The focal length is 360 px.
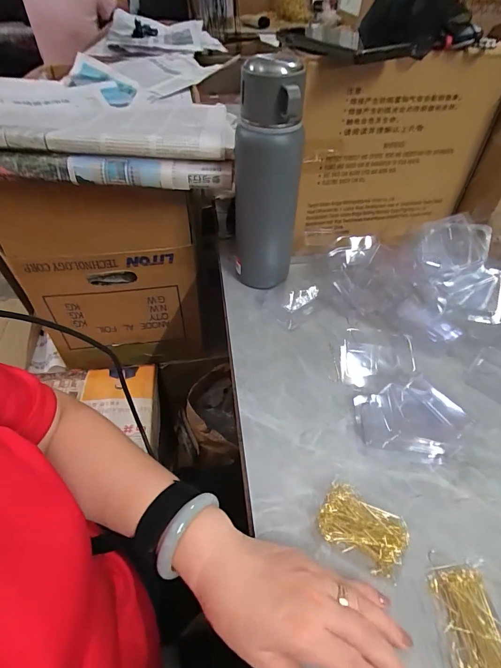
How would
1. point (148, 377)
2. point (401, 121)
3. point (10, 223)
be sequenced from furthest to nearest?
point (148, 377)
point (10, 223)
point (401, 121)

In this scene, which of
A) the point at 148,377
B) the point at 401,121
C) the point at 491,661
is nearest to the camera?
the point at 491,661

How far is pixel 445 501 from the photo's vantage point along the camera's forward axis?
1.119 feet

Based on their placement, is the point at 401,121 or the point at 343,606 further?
the point at 401,121

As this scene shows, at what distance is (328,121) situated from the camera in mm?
475

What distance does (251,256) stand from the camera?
0.55 m

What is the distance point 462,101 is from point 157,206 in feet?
1.50

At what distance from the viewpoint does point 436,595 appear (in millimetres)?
287

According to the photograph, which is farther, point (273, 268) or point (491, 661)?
point (273, 268)

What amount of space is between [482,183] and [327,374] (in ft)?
1.28

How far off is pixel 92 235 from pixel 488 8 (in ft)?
2.46

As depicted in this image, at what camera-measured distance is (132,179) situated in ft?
1.57

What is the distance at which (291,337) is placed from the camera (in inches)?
19.21

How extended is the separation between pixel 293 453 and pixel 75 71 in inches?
36.40

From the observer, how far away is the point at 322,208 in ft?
1.86

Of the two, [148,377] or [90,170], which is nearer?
[90,170]

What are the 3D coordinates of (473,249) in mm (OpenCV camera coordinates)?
(328, -125, 534)

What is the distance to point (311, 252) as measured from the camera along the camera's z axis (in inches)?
23.24

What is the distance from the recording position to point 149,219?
1.985 feet

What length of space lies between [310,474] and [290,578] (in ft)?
0.36

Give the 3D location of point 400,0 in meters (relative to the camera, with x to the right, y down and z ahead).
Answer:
(0.179, -0.398, 0.433)

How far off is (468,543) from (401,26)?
0.58 metres

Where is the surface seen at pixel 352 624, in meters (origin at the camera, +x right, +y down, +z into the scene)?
(0.070, 0.199, 0.249)
